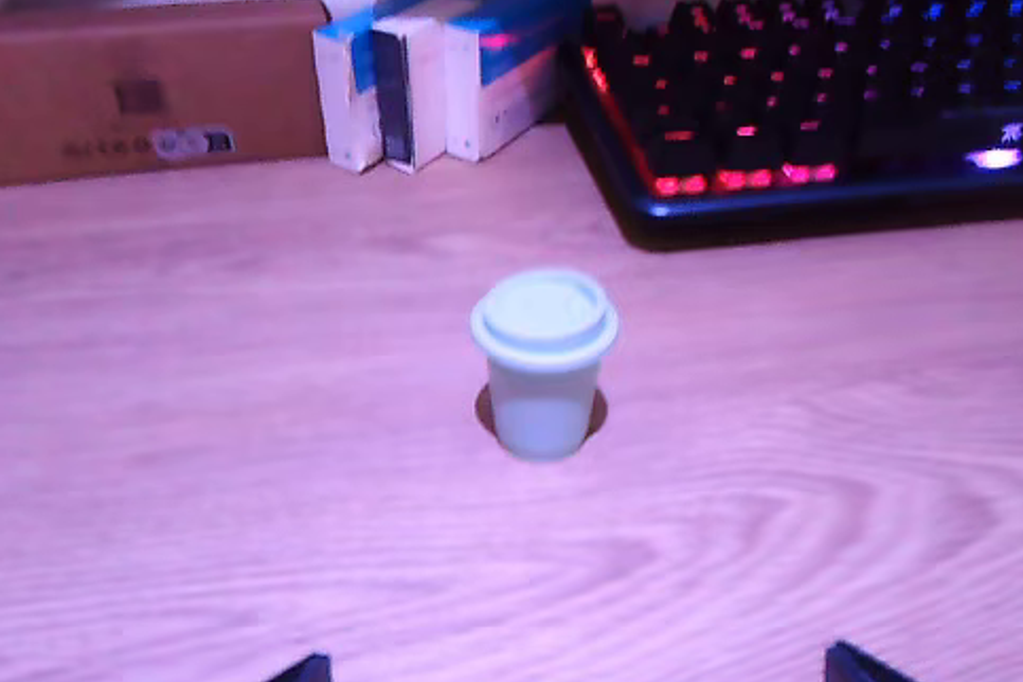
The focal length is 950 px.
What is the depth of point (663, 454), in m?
0.258
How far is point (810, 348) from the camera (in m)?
0.297
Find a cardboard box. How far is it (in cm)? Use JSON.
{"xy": [115, 87], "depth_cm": 35.1}
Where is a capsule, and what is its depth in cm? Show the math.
Pixel: (541, 363)
Opposite edges: (531, 271), (576, 450)
Apparent size = sqrt((576 - 531)^2 + (450 - 271)^2) = 185 px
True size ≈ 4.8 cm
Depth = focal length * true size / apparent size = 950 * 4.8 / 185 = 24.6 cm
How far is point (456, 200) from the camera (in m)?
0.366
